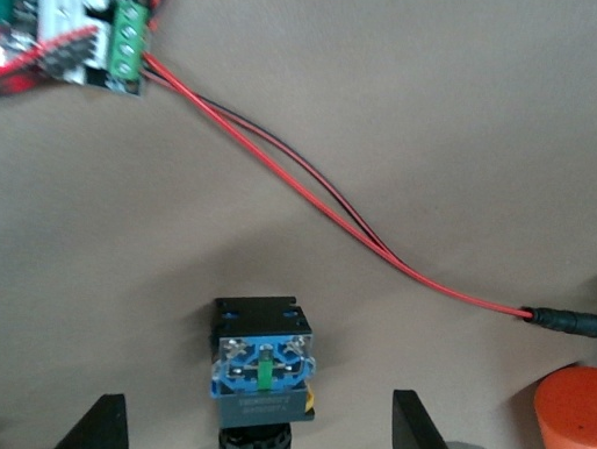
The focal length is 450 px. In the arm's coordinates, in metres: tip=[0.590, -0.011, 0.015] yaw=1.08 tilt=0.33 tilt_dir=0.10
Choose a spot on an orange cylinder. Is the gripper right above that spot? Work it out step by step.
Orange cylinder: pixel (595, 419)
Spot straight below the gripper: (262, 402)
Offset right in the picture ≈ 0.151 m
Offset up in the picture ≈ -0.038 m
Picture right, in the arm's axes = (cos(yaw), sin(yaw)) = (cos(1.08), sin(1.08)) = (0.471, 0.882)
Picture up, in the arm's axes = (-sin(yaw), cos(yaw)) = (-0.882, 0.471)
Move = offset right · picture right + offset up · picture up = 0.151 · (0.471, 0.882) + (-0.038) · (-0.882, 0.471) = (0.105, 0.115) m
Goal = tip + move = (0.590, -0.011) + (0.105, 0.115) = (0.695, 0.104) m
Length of the move = √(0.105² + 0.115²) = 0.156 m
Lined up (within 0.02 m)? 0.156 ≥ 0.02, so no
